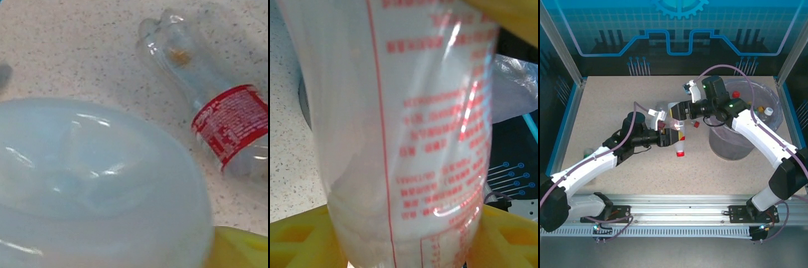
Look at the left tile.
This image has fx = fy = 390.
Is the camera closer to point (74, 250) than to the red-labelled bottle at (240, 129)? yes
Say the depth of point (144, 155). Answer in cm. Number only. 9.9
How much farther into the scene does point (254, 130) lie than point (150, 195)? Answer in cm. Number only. 20.9
